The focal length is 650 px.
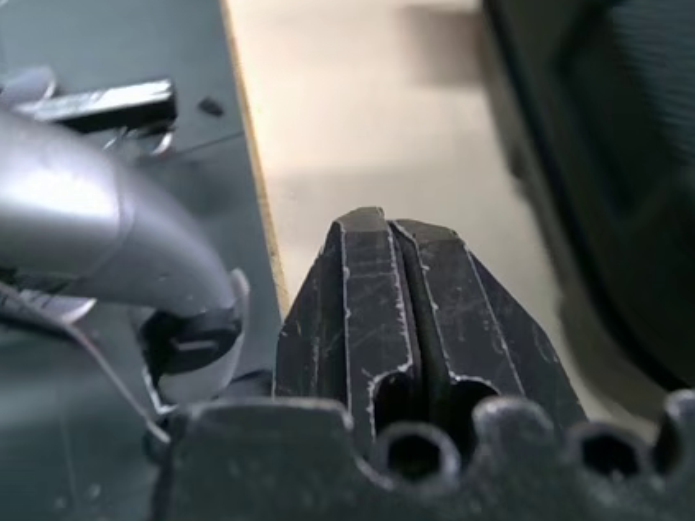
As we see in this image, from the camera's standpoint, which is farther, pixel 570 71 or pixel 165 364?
pixel 165 364

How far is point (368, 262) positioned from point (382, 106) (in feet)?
0.35

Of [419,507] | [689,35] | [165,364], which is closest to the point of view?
[419,507]

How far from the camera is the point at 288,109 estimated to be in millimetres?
179

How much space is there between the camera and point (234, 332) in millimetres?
587

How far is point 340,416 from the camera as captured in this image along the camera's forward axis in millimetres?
63

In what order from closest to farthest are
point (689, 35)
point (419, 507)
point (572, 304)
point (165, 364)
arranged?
1. point (419, 507)
2. point (689, 35)
3. point (572, 304)
4. point (165, 364)

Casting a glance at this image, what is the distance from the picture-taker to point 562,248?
14.9cm

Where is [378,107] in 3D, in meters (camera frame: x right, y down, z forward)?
(0.009, -0.042, 0.178)

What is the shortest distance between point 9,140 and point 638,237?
34.1 cm

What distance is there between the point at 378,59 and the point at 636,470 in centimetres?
14.6

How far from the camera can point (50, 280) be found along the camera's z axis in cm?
40.5

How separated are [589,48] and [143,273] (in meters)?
0.39

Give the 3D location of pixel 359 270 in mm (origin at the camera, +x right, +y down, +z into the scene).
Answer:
(1, 1, 78)

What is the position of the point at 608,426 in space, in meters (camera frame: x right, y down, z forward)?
(0.025, 0.016, 0.063)

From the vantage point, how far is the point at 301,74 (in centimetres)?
18.4

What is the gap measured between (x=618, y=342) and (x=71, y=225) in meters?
0.33

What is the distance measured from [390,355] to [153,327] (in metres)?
0.56

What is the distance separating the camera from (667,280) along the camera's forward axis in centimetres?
11.0

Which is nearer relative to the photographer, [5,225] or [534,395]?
[534,395]

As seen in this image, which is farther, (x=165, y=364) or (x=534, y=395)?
(x=165, y=364)

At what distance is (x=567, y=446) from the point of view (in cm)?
6.1

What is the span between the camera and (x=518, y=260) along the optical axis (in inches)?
6.33
